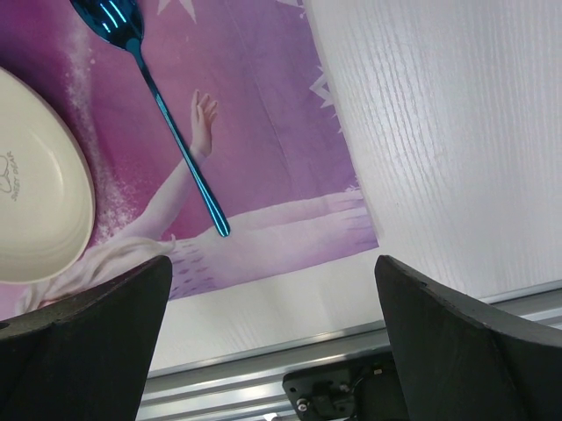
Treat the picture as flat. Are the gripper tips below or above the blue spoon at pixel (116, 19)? Below.
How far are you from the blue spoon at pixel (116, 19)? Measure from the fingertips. 18.8 cm.
